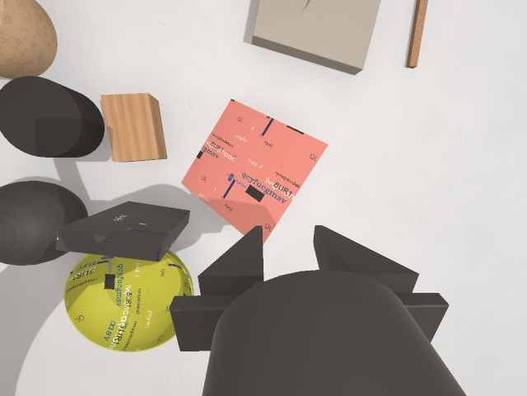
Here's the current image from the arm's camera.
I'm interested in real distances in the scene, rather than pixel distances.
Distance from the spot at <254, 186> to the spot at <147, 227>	8.5 centimetres
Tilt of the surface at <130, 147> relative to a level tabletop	0 deg
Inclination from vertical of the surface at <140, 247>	90 deg
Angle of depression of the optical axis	78 deg
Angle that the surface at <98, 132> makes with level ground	90 deg
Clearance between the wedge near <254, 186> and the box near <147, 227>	2.0 centimetres
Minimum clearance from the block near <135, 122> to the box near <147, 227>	3.8 centimetres
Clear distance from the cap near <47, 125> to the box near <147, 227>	5.4 centimetres
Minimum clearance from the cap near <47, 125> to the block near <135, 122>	1.4 centimetres
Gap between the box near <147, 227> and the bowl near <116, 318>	1.4 centimetres
